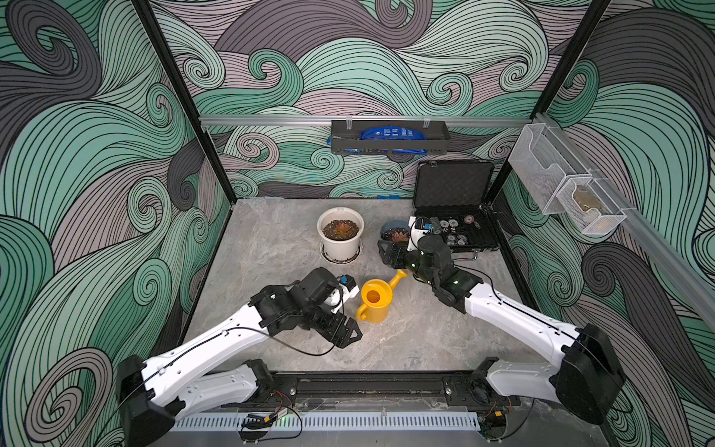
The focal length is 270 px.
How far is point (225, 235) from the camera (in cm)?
110.8
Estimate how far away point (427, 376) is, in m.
0.779
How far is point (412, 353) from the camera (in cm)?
81.6
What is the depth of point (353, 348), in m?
0.826
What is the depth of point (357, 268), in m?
1.008
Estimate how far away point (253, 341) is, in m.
0.474
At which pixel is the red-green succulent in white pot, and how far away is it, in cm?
(337, 230), 97.9 cm
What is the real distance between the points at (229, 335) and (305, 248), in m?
0.621
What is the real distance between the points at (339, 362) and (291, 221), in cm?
59.0
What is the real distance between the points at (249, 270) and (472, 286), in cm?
76.5
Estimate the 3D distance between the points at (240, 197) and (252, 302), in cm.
87.4
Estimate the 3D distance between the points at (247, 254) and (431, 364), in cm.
74.0
